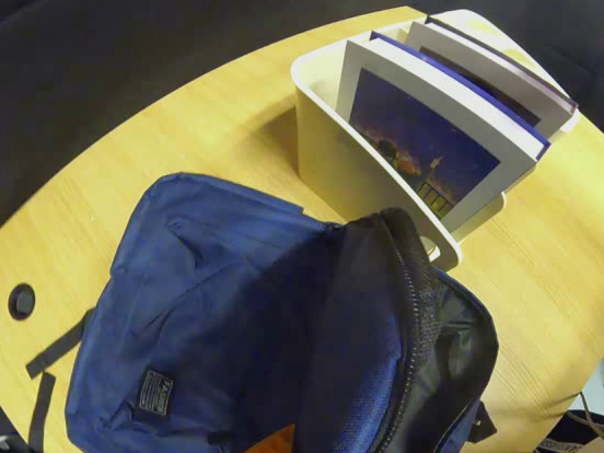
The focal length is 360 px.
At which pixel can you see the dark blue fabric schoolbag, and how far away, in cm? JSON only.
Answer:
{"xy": [195, 328], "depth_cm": 29.5}

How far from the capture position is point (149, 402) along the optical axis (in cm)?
26.5

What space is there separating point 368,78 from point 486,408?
418 mm

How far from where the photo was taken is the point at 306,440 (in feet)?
0.317

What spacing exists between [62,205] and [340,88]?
39.4 centimetres

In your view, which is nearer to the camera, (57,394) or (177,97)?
(57,394)

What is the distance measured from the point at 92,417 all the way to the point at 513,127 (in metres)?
0.451

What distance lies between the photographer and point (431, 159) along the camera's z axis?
275 millimetres

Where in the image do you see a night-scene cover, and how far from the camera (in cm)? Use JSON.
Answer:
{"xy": [425, 136], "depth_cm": 26.2}

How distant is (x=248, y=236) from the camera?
316 millimetres

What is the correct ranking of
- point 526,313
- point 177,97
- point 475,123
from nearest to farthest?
point 475,123 < point 526,313 < point 177,97

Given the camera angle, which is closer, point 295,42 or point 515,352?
point 515,352

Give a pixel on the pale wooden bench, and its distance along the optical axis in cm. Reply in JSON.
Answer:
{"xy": [211, 141], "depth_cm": 45.6}

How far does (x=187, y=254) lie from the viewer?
31.5cm

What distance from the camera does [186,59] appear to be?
43.5cm

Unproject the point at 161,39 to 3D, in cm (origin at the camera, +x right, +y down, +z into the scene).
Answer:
(-16.9, -27.6, 35.7)

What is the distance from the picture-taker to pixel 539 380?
13.14 inches

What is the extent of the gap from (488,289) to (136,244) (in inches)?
15.84

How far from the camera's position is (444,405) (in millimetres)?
280

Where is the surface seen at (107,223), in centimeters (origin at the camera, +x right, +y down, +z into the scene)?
(-24.5, -1.4, 39.8)
